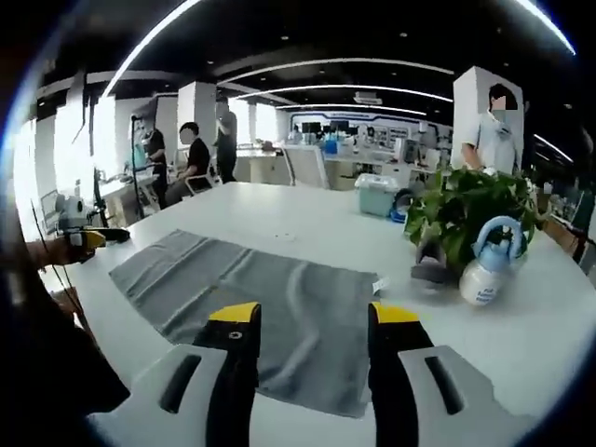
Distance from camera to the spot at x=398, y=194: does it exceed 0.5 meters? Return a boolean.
True
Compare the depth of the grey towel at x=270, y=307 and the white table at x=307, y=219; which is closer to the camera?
The grey towel
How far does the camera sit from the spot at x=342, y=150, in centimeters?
326.4 centimeters
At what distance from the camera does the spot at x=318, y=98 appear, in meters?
5.776 meters
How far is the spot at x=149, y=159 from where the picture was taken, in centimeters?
147.9 centimeters
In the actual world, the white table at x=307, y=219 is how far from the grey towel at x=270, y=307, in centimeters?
43.5 centimeters
